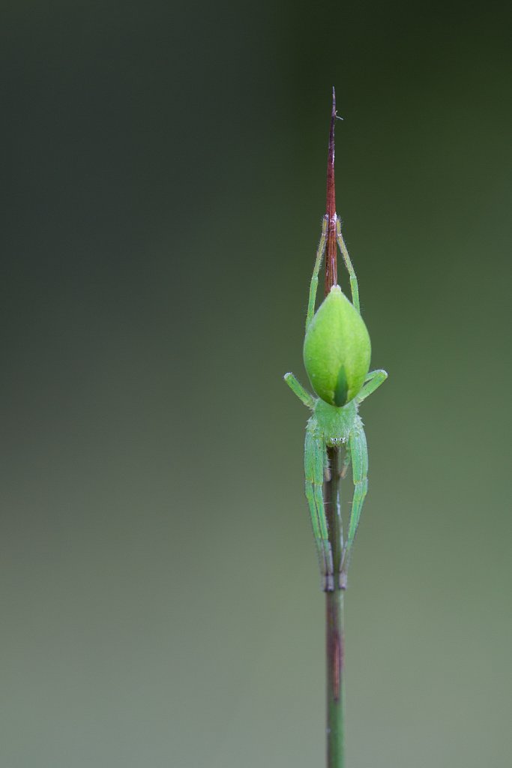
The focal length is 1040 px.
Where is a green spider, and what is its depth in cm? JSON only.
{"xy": [336, 403], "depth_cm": 7.8}
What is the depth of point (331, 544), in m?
0.08
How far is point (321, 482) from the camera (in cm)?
8.5
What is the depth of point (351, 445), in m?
0.09
